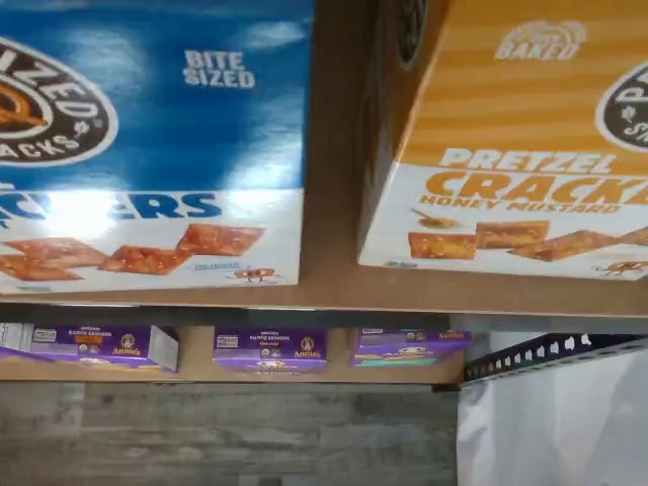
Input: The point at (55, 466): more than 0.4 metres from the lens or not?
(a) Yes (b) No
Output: a
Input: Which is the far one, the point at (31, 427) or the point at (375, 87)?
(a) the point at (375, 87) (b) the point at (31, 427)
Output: b
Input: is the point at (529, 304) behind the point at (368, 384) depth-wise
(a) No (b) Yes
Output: a
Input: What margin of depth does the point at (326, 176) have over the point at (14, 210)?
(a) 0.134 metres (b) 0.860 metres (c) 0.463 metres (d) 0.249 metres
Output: a
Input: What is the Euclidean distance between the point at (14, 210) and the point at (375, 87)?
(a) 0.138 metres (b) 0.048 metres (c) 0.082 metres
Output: a
